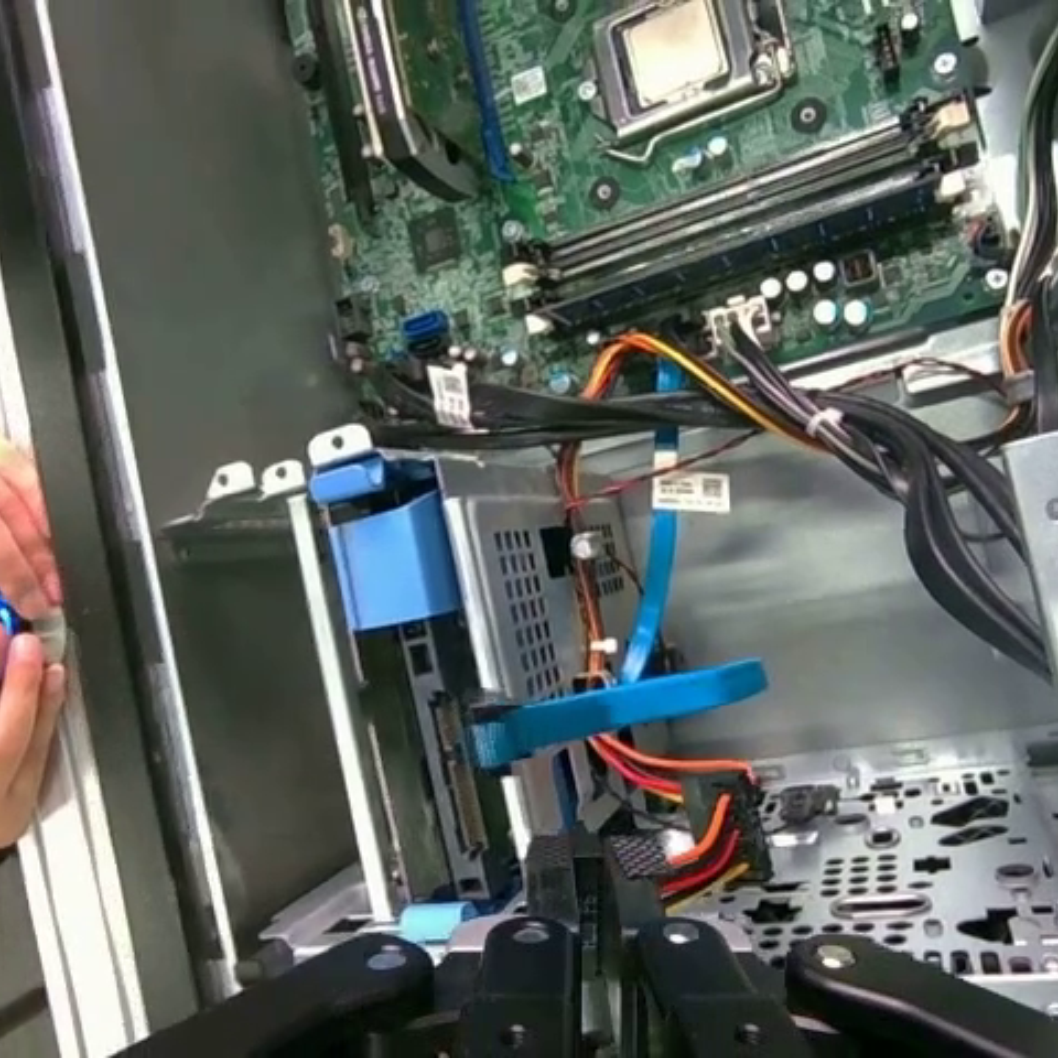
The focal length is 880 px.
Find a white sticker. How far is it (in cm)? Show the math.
Location: (704, 494)
Opposite edges: (653, 492), (728, 492)
Span in pixels = 728 − 653 = 75 px
Actual span ≈ 2.4 cm
Distance = focal length × actual span / span in pixels = 880 × 2.4 / 75 = 28.2 cm
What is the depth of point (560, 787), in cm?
23.4
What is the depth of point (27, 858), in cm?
49.0
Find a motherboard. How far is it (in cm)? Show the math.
Location: (563, 175)
Opposite edges: (325, 197), (984, 197)
Span in pixels = 984 − 325 = 659 px
Actual span ≈ 25.5 cm
Distance = focal length × actual span / span in pixels = 880 × 25.5 / 659 = 34.1 cm
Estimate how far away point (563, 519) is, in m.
0.278
